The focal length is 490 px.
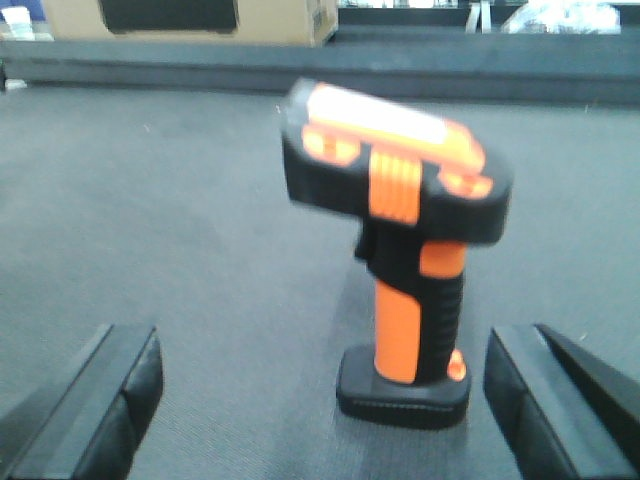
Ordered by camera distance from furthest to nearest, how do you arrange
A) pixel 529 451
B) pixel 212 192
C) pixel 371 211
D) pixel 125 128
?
pixel 125 128
pixel 212 192
pixel 371 211
pixel 529 451

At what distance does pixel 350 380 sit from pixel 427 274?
91 mm

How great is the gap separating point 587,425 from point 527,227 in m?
0.398

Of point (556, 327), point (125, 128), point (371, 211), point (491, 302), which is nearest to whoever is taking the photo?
point (371, 211)

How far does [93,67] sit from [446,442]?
0.851 metres

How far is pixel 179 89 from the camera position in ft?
2.763

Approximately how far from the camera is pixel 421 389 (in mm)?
277

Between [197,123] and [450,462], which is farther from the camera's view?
[197,123]

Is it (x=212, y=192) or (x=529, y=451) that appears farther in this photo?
(x=212, y=192)

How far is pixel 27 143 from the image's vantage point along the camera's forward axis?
0.681 meters

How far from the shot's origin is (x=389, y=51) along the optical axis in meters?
0.723

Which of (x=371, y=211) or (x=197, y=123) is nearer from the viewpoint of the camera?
(x=371, y=211)

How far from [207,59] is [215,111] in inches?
4.55

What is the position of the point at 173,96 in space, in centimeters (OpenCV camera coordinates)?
(-23.8, -21.0, 81.5)

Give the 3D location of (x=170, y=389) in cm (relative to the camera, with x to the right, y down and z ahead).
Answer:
(-9.5, 10.5, 31.9)

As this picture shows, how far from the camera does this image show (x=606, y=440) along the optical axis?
0.260ft

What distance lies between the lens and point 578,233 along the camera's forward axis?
440 millimetres

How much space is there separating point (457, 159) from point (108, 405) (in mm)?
166

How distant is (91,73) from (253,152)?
17.57 inches

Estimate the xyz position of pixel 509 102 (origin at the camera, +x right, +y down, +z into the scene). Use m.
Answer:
(0.271, -0.175, 0.712)

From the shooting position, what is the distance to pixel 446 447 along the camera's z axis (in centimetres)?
27.7

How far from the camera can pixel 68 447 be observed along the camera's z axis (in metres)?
0.077

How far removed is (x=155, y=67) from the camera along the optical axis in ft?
2.761
